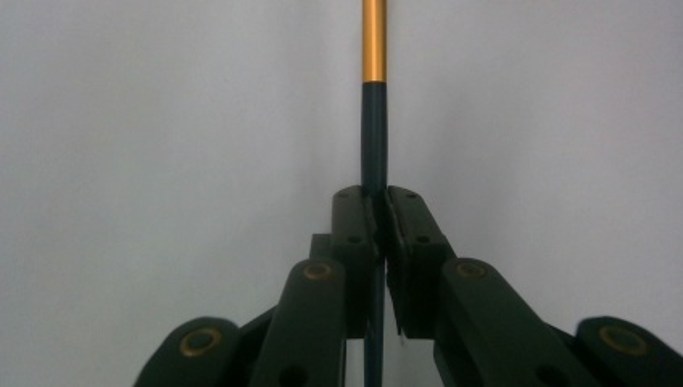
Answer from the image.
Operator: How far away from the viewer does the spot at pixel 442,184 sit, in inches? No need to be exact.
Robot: 5 inches
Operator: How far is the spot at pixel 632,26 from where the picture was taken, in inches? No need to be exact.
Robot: 6 inches
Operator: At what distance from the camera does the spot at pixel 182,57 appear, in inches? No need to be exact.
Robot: 5 inches
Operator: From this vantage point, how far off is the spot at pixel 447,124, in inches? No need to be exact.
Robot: 5 inches
